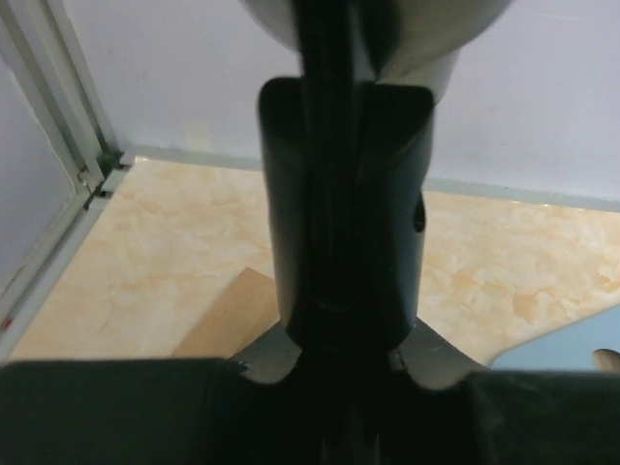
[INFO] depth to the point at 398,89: 69 millimeters.
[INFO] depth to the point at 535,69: 253 millimeters.
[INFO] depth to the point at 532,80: 258 millimeters.
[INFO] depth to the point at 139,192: 286 millimeters.
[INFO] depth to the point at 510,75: 258 millimeters.
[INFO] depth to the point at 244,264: 247 millimeters.
